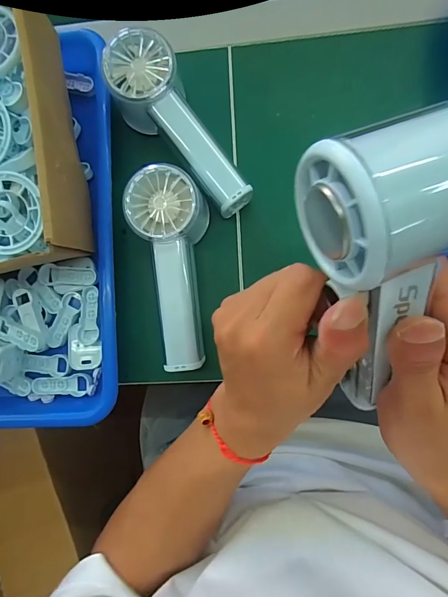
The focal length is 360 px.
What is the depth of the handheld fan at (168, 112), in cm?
28.6
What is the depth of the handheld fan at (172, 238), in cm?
27.7
